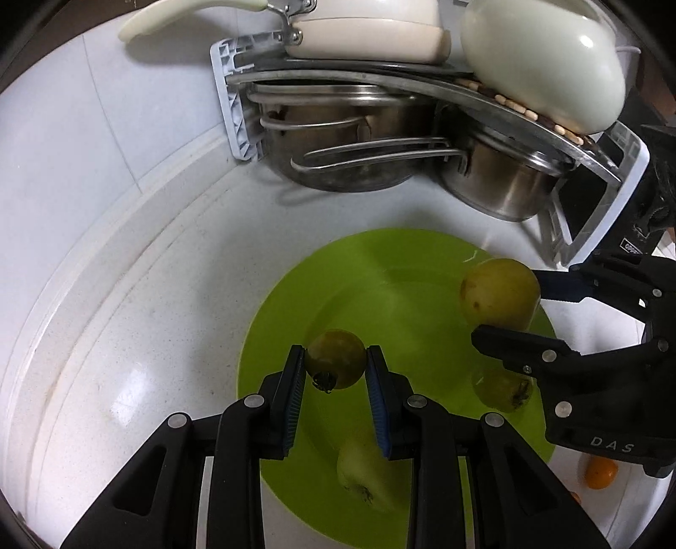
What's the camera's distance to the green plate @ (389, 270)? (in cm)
It's about 18.7 cm away.
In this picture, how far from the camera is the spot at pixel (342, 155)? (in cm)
It's roughly 18.1 cm from the lens.
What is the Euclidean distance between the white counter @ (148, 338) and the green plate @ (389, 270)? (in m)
I'd say 0.198 m.
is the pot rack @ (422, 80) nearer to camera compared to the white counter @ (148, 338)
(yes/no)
Yes
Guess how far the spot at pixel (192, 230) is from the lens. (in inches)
Maybe 9.1 in.
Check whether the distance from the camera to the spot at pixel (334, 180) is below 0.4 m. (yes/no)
Yes
